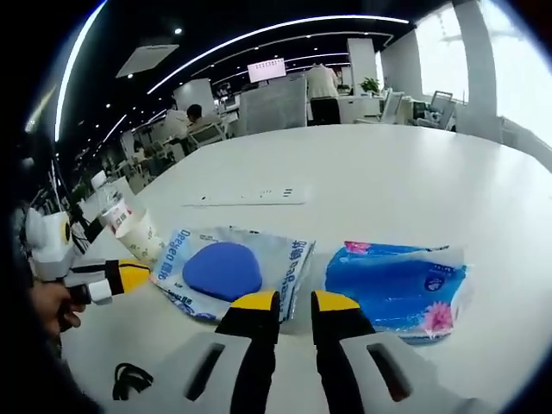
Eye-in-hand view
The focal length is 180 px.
depth reading for the blue tissue pack @ (392, 283) (mm): 131
the spot at pixel (285, 335) camera distance (mm): 139
the spot at pixel (243, 178) observed depth (mm): 426
sensor-to-blue oval lid @ (226, 267) distance (mm): 195
farther object (the white table @ (414, 181) | the spot at pixel (366, 279)): white table @ (414, 181)
distant one of the spot at pixel (390, 109), the spot at pixel (195, 254): spot at pixel (390, 109)
shallower of the spot at pixel (348, 72) and the spot at pixel (291, 154): spot at pixel (291, 154)
